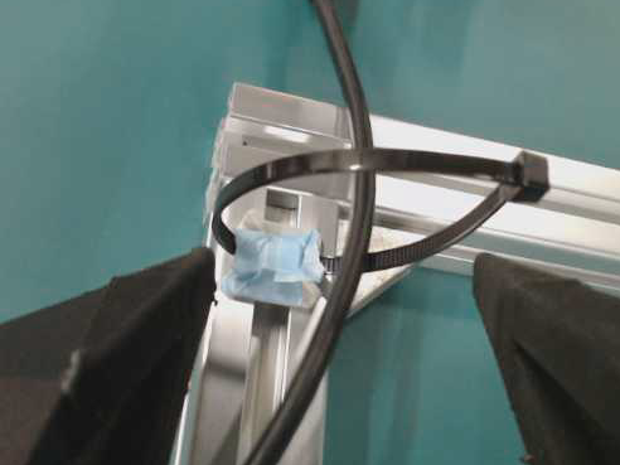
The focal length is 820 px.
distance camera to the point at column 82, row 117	22 centimeters.
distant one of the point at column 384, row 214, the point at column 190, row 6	The point at column 190, row 6.
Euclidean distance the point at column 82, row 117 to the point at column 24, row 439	16 centimeters.
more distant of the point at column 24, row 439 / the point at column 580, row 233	The point at column 580, row 233.
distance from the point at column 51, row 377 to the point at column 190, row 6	19 centimeters.
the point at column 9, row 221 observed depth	20 centimeters.
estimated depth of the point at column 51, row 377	8 centimeters.
